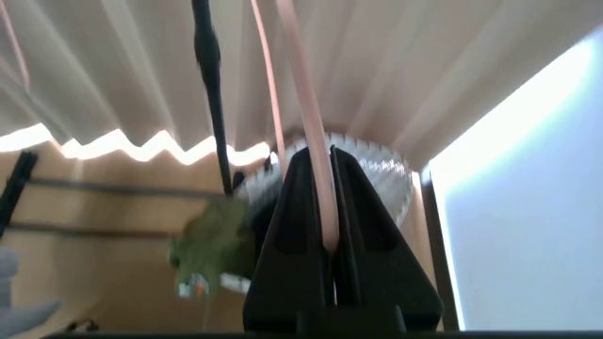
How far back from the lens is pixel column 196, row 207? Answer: That's 108.1cm.
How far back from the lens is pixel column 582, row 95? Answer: That's 66.7cm.
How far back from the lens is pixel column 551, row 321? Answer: That's 70.6cm.
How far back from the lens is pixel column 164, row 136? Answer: That's 110.3cm.
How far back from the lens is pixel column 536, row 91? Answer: That's 76.4cm.
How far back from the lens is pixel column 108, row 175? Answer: That's 108.7cm.
